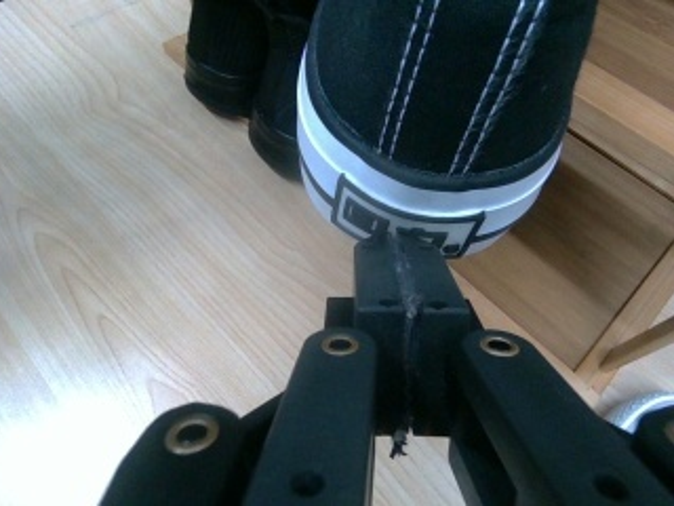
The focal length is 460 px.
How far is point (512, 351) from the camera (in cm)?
7.3
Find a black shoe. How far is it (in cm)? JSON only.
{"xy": [434, 81], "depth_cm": 11.8}
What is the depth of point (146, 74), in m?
0.422
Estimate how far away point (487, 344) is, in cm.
7.4
